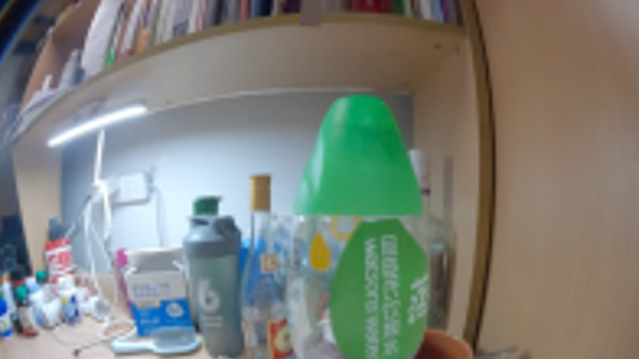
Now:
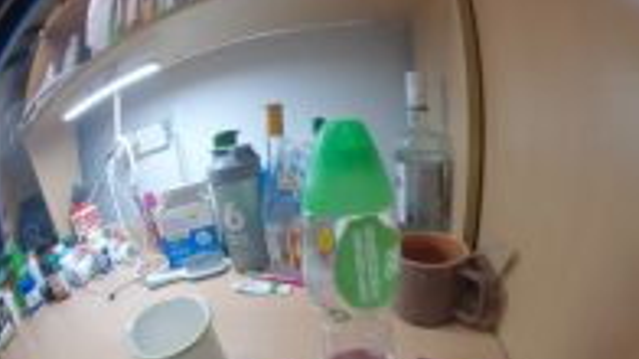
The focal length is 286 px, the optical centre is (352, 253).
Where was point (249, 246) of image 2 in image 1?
[223, 329]
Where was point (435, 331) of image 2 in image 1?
out of view
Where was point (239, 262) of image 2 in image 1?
[212, 345]
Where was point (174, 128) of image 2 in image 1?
[156, 182]
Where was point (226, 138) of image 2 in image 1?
[207, 205]
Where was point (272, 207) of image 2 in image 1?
[251, 287]
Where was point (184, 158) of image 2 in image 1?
[163, 217]
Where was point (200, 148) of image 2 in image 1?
[179, 211]
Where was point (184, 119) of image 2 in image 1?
[166, 175]
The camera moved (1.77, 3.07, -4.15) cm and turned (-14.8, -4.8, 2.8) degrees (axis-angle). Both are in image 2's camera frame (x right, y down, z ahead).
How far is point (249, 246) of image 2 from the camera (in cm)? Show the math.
Same point in image 1: (223, 329)
Lens distortion: too large to triangulate
Depth ≈ 46.1 cm
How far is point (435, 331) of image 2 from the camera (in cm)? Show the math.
Same point in image 1: out of view, so can't triangulate
Depth ≈ 32.9 cm
